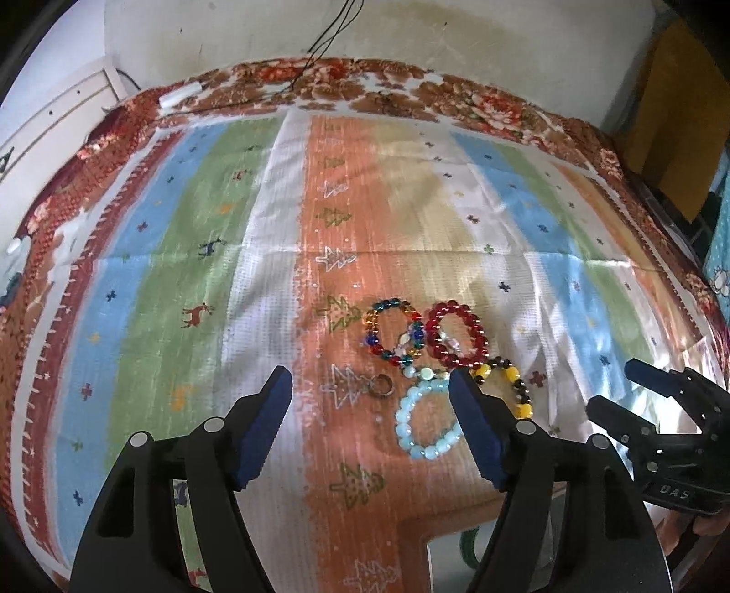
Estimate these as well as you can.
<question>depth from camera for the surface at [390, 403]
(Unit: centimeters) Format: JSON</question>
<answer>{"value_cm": 21.6}</answer>
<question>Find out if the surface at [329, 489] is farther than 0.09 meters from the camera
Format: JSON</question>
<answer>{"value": true}</answer>
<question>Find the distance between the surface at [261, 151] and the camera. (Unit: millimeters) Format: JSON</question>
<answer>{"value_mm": 398}</answer>
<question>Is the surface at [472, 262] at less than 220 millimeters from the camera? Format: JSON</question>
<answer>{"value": false}</answer>
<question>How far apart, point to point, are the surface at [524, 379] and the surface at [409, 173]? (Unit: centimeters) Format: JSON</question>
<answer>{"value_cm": 33.8}</answer>
